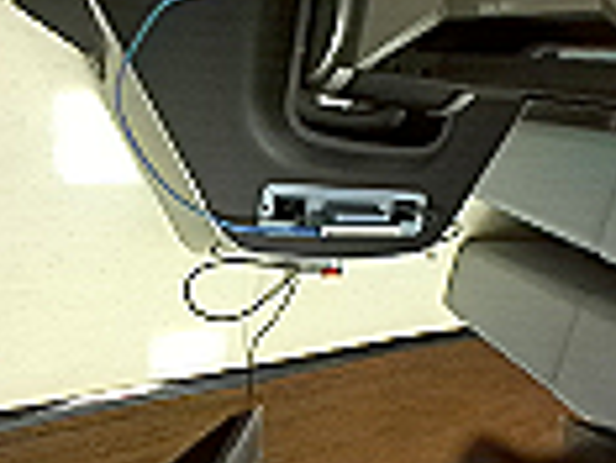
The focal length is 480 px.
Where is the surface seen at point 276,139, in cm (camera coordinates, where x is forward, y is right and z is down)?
(49.5, -3.2, -9.6)

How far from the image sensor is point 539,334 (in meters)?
0.994

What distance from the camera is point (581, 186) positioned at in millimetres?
882

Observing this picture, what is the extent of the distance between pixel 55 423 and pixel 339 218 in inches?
27.46

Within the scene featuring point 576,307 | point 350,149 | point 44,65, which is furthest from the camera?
point 576,307

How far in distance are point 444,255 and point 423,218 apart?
587 mm

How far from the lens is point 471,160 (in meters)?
0.642

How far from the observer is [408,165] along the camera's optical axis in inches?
23.34

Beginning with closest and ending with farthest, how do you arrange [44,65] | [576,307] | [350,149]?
[350,149] < [44,65] < [576,307]

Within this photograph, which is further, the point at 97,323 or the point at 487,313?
the point at 487,313

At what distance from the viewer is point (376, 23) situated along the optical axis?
390 mm

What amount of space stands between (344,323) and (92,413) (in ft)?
1.761

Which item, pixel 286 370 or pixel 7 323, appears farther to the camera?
pixel 286 370

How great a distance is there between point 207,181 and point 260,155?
0.060 meters

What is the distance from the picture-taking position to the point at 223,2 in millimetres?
450

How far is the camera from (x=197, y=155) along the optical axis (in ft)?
1.549

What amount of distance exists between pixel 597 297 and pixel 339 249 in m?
0.636

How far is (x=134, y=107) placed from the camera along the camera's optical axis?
483mm

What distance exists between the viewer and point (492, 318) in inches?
43.65

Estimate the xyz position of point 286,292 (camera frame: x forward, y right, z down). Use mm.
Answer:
(1011, -43, 128)

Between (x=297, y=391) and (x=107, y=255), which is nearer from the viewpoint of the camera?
(x=107, y=255)

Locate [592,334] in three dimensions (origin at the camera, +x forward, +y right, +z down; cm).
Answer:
(89.2, 54.2, 19.6)

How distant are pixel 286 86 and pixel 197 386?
72.3 cm
